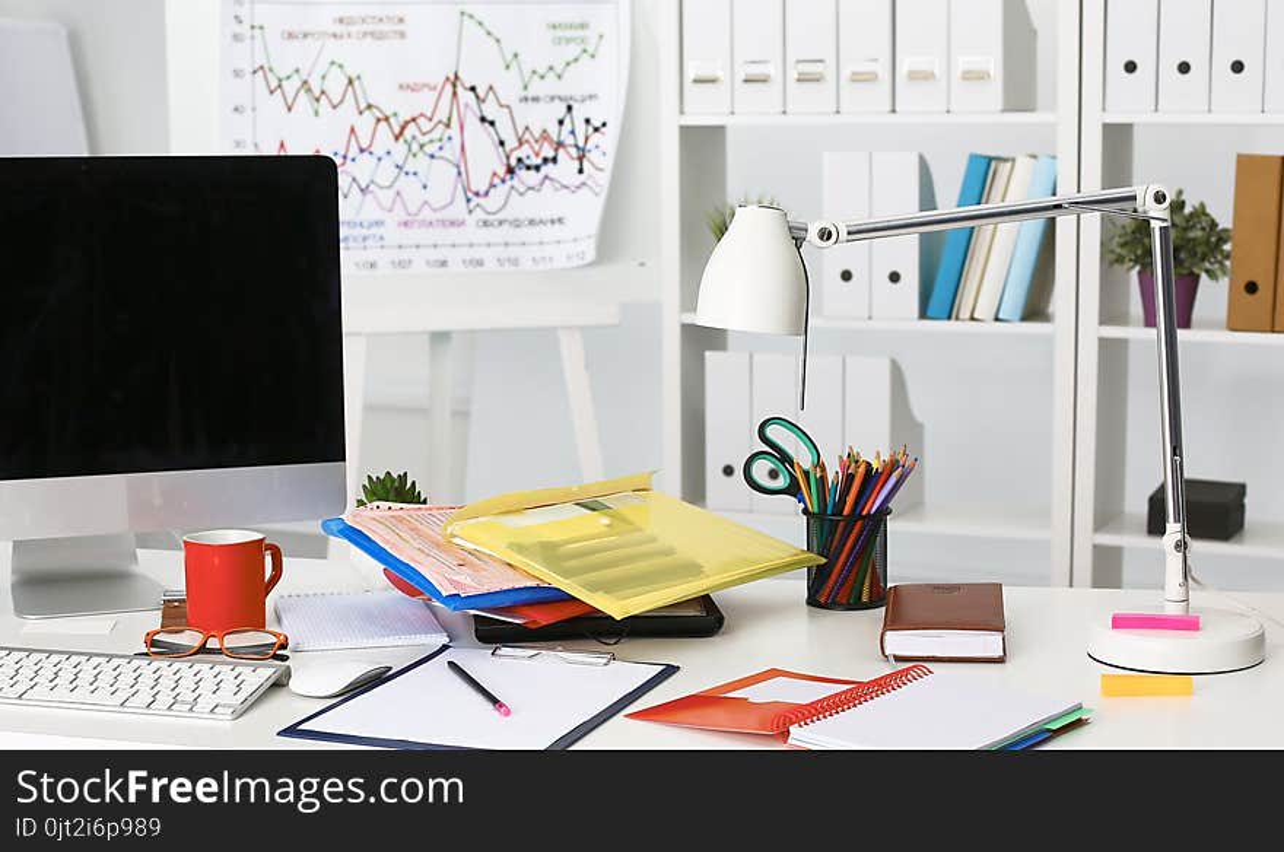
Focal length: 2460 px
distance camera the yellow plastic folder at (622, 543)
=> 2.69 m
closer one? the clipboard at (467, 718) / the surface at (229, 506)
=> The clipboard at (467, 718)
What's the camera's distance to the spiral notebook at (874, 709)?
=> 2.32 m
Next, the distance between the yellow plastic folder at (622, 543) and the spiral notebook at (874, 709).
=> 0.46 m
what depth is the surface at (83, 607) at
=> 2.71 m
